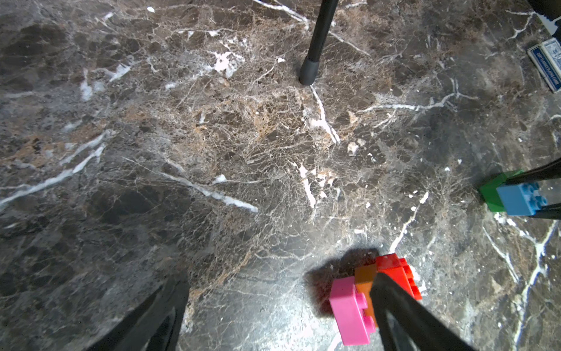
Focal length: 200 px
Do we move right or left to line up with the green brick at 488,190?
Right
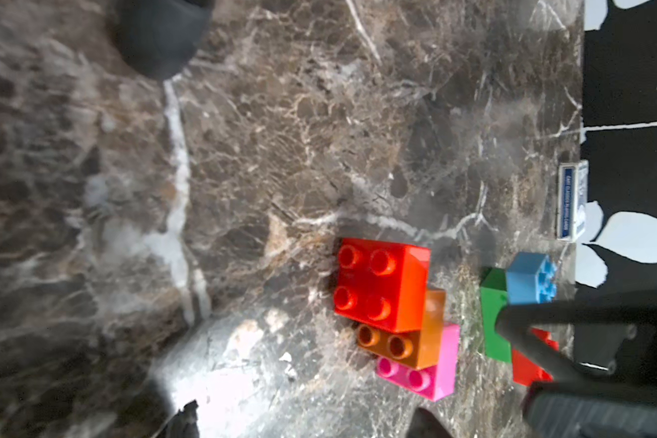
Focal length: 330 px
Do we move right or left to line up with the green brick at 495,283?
Right
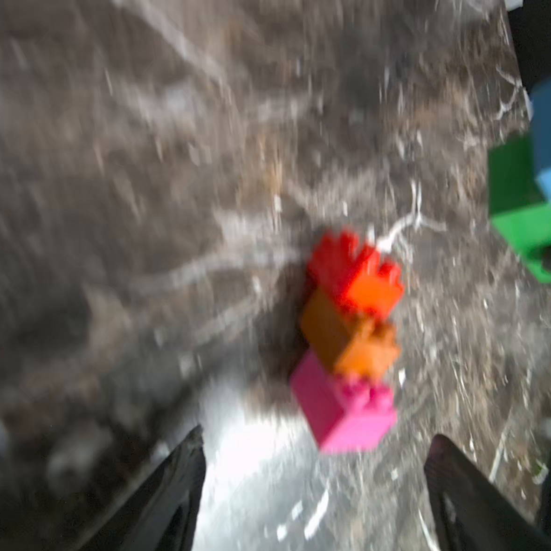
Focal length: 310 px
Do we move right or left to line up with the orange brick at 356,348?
Right
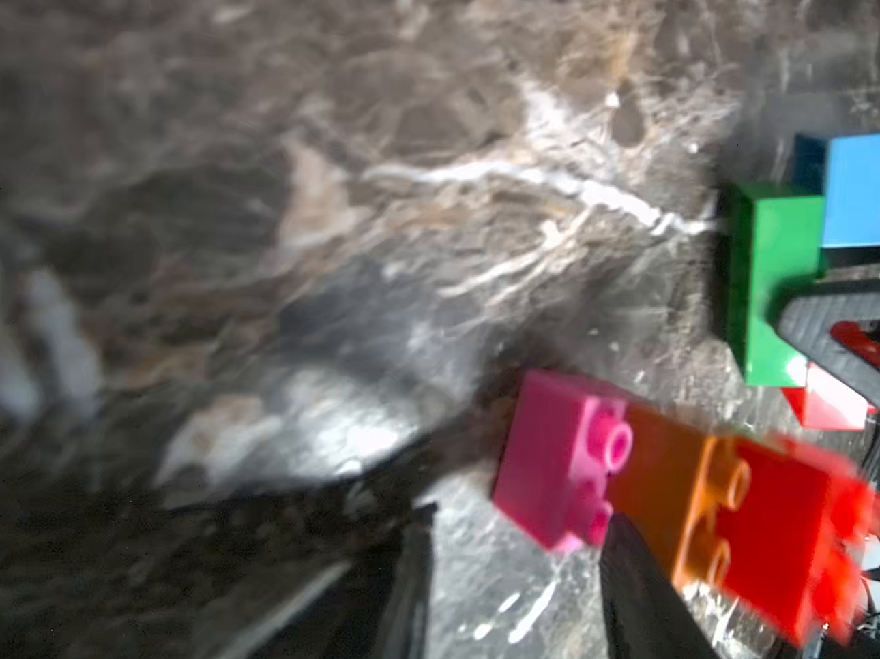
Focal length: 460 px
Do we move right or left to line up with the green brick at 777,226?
Right
